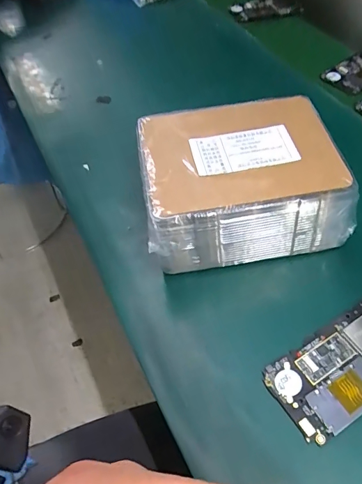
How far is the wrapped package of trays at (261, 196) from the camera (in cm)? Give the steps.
Edge pixels: (146, 208), (355, 177)
Real size ≈ 20.1 cm
Size in the image = √((355 − 146)² + (208 − 177)²) = 211 px
Focal length ≈ 410 px
Distance = focal length × real size / size in the image = 410 × 20.1 / 211 = 39.1 cm
